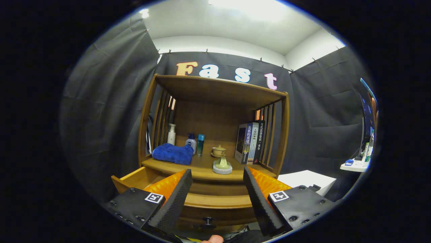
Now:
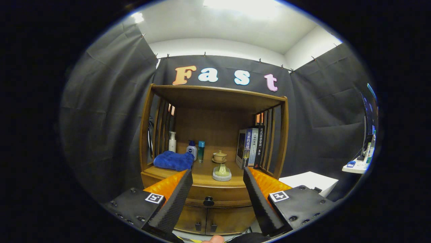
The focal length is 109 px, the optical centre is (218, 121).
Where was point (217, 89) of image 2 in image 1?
[220, 81]
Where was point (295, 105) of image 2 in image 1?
[293, 104]
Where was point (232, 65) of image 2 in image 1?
[233, 63]
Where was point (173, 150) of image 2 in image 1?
[172, 142]
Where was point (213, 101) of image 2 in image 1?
[216, 94]
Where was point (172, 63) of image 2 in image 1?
[174, 59]
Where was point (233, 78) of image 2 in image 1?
[233, 76]
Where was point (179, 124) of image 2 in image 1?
[179, 117]
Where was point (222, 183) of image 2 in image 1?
[222, 176]
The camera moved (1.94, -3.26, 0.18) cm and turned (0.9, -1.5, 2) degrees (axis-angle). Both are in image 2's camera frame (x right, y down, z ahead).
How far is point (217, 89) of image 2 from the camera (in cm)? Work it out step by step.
In image 1: (220, 81)
Lens distortion: too large to triangulate
Depth ≈ 39.4 cm
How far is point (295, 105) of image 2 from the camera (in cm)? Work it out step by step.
In image 1: (293, 104)
Lens distortion: too large to triangulate
Depth ≈ 123.8 cm
